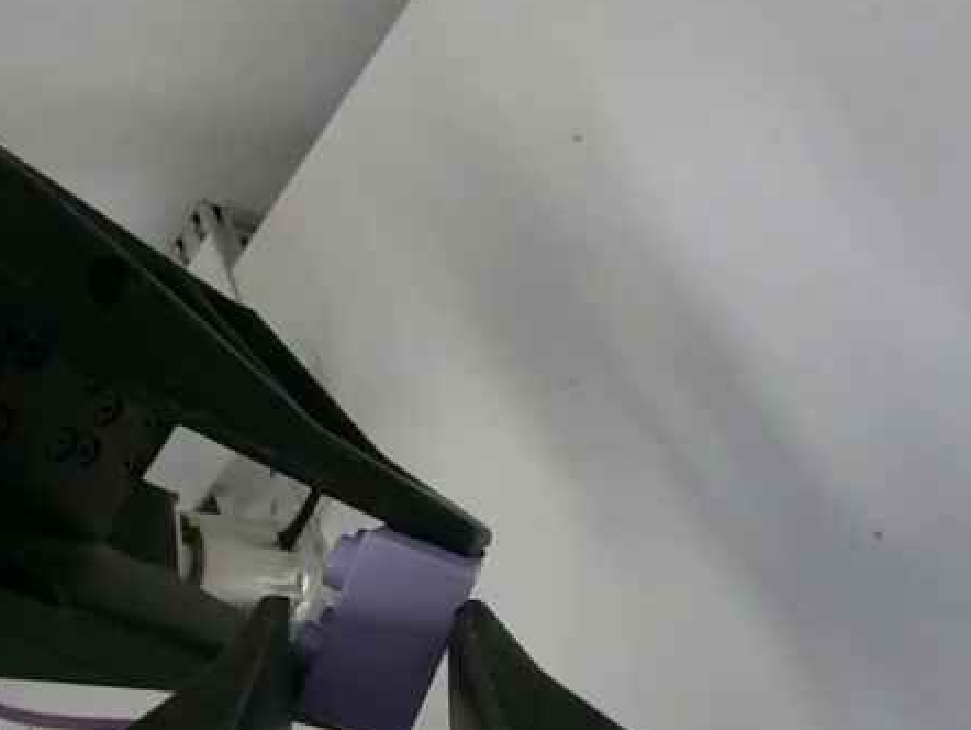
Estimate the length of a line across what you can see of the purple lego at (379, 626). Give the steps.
Actual size ≈ 3.2 cm
Opposite edges: (339, 728), (414, 540)
Size in pixels = √((414 − 339)² + (728 − 540)²) = 202 px
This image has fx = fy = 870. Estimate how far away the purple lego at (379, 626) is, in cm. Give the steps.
Distance from the camera = focal length × actual size ÷ size in pixels = 870 × 3.2 ÷ 202 = 13.8 cm
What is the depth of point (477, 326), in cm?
49.0
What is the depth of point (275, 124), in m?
0.711
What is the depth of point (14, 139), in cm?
65.4
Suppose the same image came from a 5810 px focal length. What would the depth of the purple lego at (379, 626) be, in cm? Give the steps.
Distance from the camera = focal length × actual size ÷ size in pixels = 5810 × 3.2 ÷ 202 = 92.0 cm
